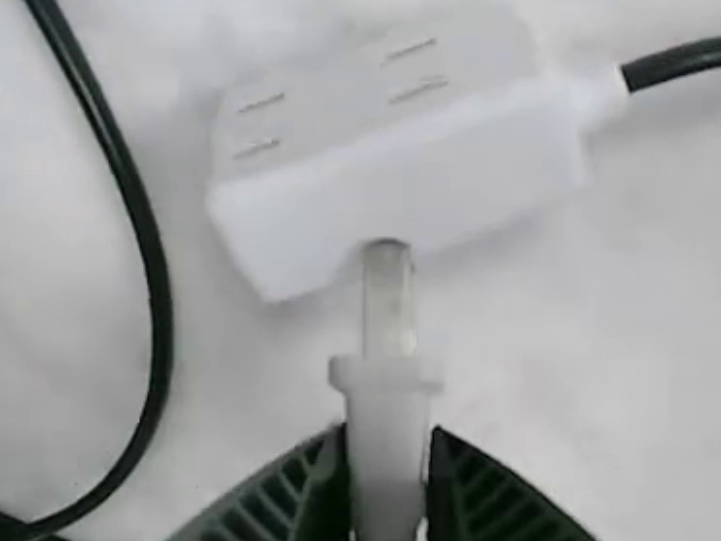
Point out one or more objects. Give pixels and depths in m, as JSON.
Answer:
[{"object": "white two-prong plug", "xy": [382, 396], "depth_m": 0.114}, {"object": "white outlet socket", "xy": [400, 156], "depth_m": 0.106}]

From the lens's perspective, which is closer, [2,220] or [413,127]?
[413,127]

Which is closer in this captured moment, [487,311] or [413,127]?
[413,127]

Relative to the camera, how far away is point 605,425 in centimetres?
15.9

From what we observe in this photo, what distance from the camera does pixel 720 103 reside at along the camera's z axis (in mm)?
126

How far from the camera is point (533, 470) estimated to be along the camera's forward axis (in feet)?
0.54

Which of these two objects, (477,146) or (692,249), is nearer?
(477,146)

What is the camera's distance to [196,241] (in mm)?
140

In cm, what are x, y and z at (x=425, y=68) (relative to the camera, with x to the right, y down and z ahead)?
(0.8, -2.6, 11.2)

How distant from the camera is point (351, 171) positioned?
0.352 ft

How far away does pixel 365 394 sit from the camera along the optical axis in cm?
11.5

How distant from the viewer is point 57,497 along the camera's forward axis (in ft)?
0.55

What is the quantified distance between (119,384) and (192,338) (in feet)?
0.06

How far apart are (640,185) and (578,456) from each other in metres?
0.06

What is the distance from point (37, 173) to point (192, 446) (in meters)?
0.06

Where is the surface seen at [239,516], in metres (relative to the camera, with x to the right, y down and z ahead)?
(-0.015, 0.030, 0.106)

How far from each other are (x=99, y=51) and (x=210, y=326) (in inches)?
1.87

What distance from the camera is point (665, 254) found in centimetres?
14.0
